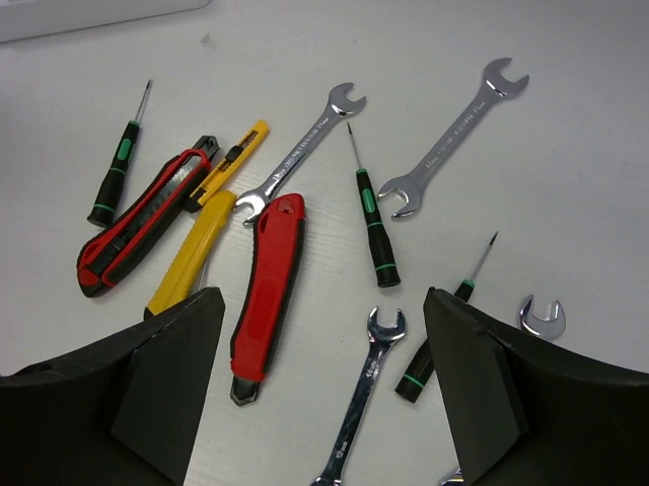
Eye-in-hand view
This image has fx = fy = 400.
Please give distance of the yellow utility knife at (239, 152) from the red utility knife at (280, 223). Best guess: 7.8 centimetres.
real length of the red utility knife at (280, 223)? close to 15.4 centimetres
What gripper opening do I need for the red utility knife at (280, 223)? roughly 3.1 centimetres
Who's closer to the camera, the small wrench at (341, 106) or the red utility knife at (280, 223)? Closer: the red utility knife
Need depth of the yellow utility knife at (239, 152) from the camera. 33.3 centimetres or so.
